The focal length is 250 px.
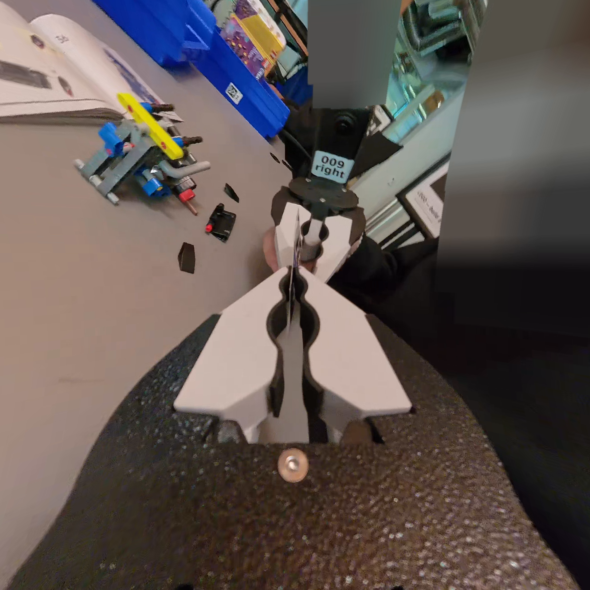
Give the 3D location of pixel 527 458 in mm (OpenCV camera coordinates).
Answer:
(166, 116, 176)

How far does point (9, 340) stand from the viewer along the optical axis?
112mm

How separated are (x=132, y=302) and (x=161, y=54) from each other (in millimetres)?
489

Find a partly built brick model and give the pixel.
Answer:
(140, 153)

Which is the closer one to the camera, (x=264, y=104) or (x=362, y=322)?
(x=362, y=322)

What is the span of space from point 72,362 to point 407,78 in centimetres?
602.9

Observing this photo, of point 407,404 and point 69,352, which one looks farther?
point 69,352

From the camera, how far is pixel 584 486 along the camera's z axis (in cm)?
15.6

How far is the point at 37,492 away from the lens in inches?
3.73

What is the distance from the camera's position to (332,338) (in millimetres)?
86

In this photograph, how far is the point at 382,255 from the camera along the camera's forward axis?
0.398 m

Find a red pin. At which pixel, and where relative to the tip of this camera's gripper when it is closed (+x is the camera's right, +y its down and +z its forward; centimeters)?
(210, 228), offset (-8.8, -5.5, 10.5)

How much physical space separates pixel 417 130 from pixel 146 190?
14.491 feet

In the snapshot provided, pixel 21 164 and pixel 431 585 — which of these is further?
pixel 21 164

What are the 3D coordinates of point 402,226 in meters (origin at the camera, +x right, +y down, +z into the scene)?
(0.349, -0.223, 0.806)

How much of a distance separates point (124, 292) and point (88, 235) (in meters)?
0.047

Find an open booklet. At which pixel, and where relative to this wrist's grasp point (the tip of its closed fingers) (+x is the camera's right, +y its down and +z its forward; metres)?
(48, 80), offset (-0.197, -0.157, 0.045)

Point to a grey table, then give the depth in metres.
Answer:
[80, 303], 0.140 metres

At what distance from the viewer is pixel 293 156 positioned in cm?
111.4

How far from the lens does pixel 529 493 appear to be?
0.166 m

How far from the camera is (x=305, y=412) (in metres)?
0.221

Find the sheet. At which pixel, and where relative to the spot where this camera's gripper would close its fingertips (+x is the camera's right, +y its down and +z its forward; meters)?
[296,245], offset (0.001, -0.018, 0.010)
